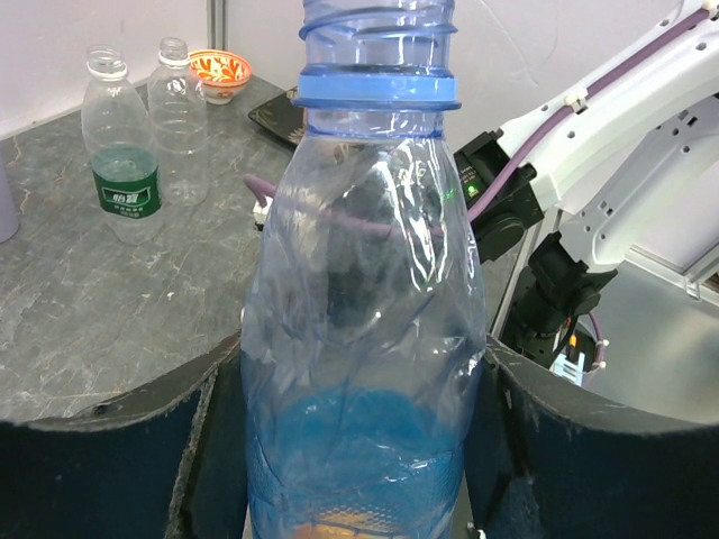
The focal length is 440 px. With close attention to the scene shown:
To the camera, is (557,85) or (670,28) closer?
(670,28)

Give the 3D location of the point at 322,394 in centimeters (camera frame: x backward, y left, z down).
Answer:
(-8.2, 0.8, 2.3)

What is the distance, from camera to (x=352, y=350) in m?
0.081

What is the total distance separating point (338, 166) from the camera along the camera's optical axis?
0.080 meters

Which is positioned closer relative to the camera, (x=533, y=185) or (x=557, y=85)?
(x=533, y=185)

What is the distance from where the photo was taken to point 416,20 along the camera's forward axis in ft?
0.236

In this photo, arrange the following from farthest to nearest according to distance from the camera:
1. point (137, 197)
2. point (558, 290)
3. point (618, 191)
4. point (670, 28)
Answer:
point (558, 290)
point (137, 197)
point (618, 191)
point (670, 28)

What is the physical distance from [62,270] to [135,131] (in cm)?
18.4

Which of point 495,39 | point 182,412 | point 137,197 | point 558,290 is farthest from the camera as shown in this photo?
point 495,39

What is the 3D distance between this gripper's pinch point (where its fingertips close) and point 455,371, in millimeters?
56

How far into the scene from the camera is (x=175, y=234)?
0.563 meters

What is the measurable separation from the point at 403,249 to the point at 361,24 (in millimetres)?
38

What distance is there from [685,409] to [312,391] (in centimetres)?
67.8

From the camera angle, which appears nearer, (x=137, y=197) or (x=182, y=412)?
(x=182, y=412)

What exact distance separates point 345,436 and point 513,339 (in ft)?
1.739

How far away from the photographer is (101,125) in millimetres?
416

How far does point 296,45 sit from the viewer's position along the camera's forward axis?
84.8 cm

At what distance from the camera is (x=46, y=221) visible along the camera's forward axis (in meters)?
0.526

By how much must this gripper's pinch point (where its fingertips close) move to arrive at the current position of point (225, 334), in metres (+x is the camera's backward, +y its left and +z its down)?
(-0.340, 0.155, 0.051)

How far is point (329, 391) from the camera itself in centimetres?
8.2

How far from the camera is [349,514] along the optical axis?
0.085 m

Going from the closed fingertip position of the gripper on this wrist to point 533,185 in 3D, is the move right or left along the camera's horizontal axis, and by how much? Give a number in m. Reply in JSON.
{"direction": "right", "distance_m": 0.125}

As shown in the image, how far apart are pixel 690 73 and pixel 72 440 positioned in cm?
39.4

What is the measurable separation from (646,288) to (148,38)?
96.6 centimetres

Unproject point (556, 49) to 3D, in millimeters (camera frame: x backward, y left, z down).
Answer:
(-666, -292, -339)

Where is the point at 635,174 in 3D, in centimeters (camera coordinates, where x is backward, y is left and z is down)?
(-42.3, -26.1, -9.4)

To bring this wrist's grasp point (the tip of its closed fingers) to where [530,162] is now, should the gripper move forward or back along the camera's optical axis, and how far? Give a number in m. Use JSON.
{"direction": "forward", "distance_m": 0.176}
